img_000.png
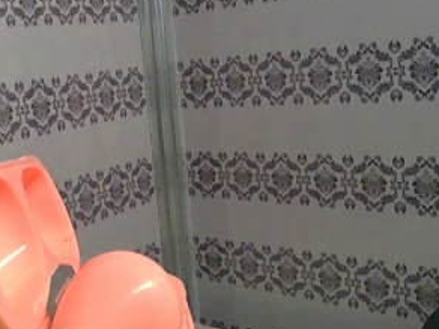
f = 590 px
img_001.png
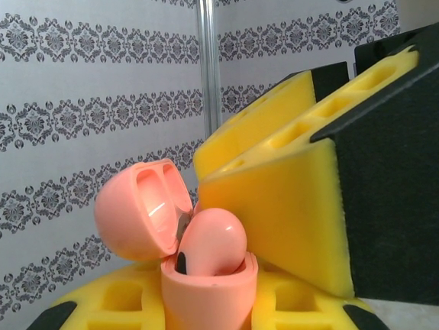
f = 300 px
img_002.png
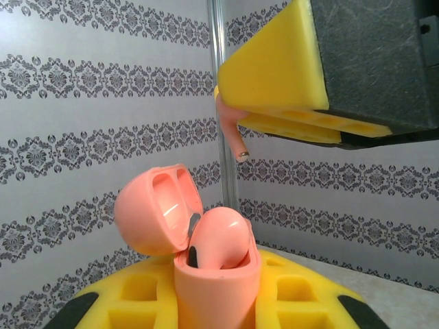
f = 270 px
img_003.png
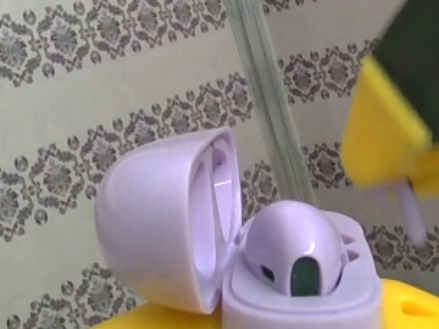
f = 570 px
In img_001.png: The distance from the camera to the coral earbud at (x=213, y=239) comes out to 6.4 cm.
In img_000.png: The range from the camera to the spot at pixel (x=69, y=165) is 75.5 cm.
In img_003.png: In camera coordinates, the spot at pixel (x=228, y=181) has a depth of 8.7 cm.
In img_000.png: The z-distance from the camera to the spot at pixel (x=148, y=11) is 85.5 cm.
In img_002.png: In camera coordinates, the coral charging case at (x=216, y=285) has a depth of 5.6 cm.
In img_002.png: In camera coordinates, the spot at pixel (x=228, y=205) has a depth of 87.8 cm.
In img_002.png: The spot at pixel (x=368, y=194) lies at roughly 63.4 cm from the camera.
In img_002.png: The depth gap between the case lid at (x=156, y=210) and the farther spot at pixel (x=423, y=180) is 49.9 cm.
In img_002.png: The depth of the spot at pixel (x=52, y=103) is 48.3 cm.
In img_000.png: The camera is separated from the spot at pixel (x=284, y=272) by 85.2 cm.
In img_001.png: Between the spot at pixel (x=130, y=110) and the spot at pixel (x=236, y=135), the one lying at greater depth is the spot at pixel (x=130, y=110).
